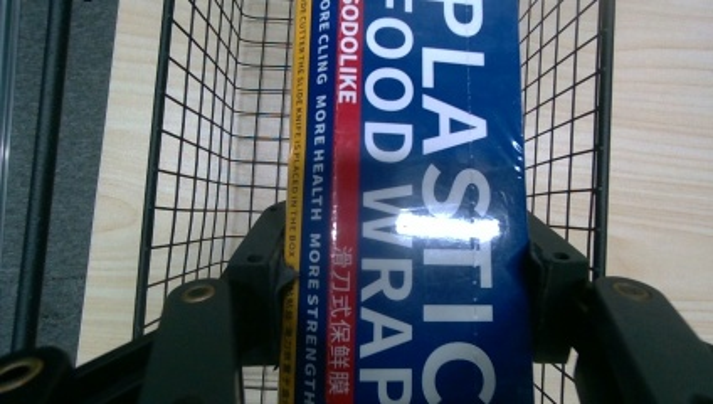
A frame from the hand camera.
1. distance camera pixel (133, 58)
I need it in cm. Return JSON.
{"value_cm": 19}
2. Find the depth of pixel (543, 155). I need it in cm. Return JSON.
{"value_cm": 20}
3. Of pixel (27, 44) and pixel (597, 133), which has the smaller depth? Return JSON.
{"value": "pixel (597, 133)"}
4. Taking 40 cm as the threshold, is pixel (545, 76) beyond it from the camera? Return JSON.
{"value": false}
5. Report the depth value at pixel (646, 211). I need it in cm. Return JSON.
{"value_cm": 20}
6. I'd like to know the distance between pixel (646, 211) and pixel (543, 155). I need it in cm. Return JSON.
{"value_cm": 7}
